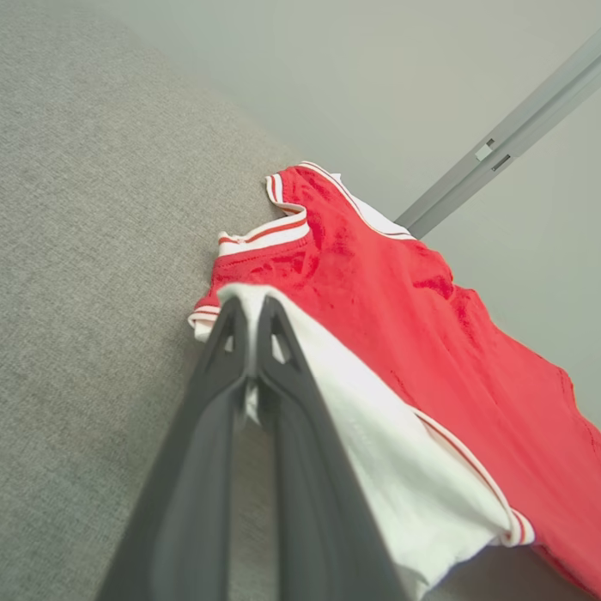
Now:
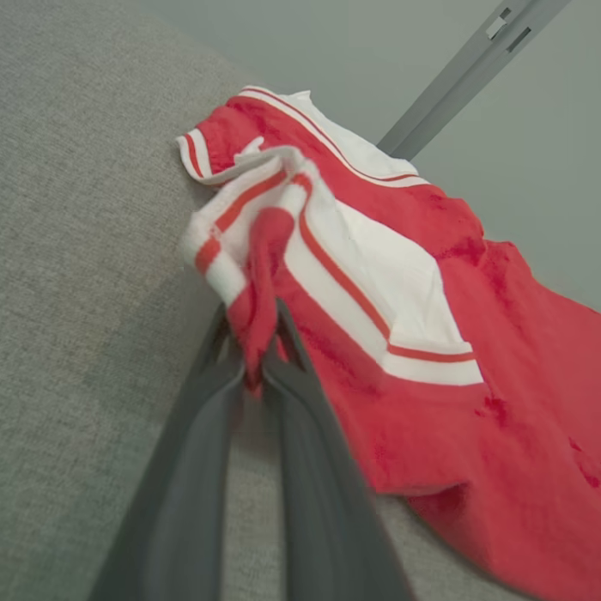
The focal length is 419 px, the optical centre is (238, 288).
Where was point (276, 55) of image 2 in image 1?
[313, 151]
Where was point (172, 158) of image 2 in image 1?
[262, 190]
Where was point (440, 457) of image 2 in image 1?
[404, 353]
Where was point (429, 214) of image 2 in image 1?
[414, 257]
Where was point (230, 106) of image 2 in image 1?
[292, 169]
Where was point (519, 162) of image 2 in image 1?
[501, 258]
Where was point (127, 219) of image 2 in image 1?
[242, 212]
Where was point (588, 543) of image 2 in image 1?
[497, 441]
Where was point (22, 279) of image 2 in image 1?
[200, 223]
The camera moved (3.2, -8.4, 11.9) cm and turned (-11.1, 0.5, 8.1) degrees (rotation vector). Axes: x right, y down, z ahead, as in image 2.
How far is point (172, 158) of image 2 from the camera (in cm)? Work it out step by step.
Match in image 1: (262, 190)
Lens distortion: small
With the camera's turn undone = (262, 190) rotated by (11.1, -0.5, -8.1) degrees = (239, 97)
Parallax in x = 239 - 172 = 67 px
Pixels from centre = 239 - 238 = 1 px
Depth = (focal length × move right - pixels from centre × move ahead) / parallax = (419 × 3.2 - 1 × 11.9) / 67 = (1340.8 - 11.9) / 67 = 1328.9 / 67 = 19.8 cm
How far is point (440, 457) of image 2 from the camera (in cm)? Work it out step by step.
Match in image 1: (404, 353)
Lens distortion: small
With the camera's turn undone = (404, 353) rotated by (11.1, -0.5, -8.1) degrees = (401, 248)
Parallax in y = 248 - 457 = -209 px
Pixels from centre = 248 - 288 = -40 px
Depth = (focal length × move down - pixels from centre × move ahead) / parallax = (419 × (-8.4) - (-40) × 11.9) / (-209) = (-3519.6 - (-476)) / (-209) = -3043.6 / (-209) = 14.6 cm
